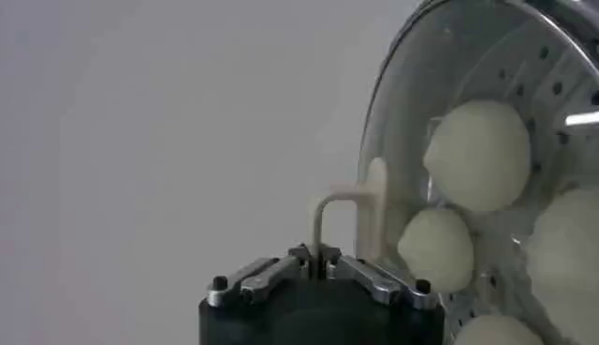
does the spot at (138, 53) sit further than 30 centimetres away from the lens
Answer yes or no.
Yes

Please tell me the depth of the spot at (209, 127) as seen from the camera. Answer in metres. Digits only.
0.521

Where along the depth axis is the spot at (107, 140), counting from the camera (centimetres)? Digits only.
53.1

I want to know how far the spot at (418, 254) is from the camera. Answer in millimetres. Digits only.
267

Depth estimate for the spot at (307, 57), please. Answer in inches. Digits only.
20.4

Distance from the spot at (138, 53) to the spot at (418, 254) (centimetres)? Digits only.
50.6

